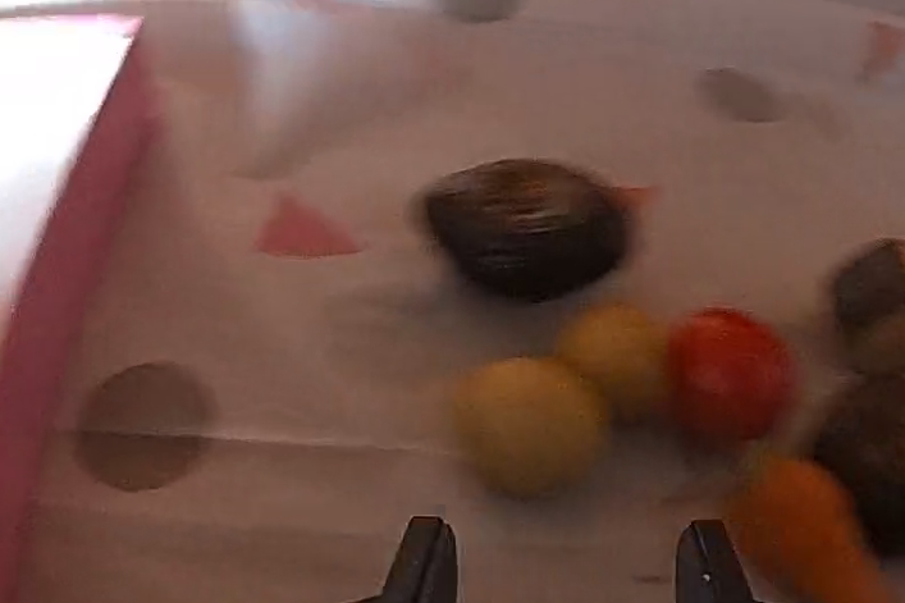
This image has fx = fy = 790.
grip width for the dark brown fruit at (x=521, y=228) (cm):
4
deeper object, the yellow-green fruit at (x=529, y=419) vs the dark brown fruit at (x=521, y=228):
dark brown fruit
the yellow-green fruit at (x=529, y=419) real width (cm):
3
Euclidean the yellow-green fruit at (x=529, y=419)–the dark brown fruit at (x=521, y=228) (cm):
4
